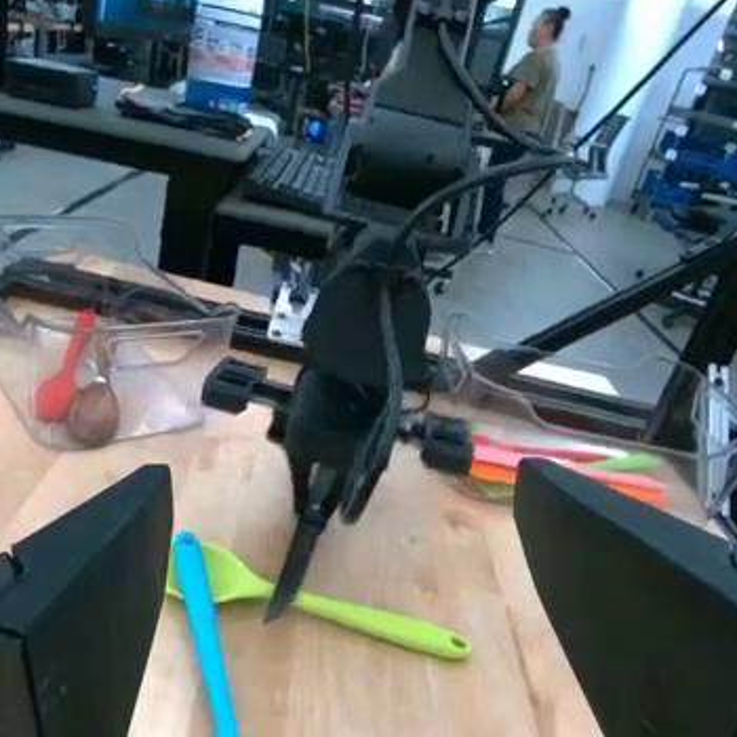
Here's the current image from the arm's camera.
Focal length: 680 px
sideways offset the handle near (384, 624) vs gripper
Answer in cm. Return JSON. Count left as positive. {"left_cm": -5.4}
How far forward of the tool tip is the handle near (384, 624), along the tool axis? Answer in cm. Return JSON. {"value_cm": 23.2}
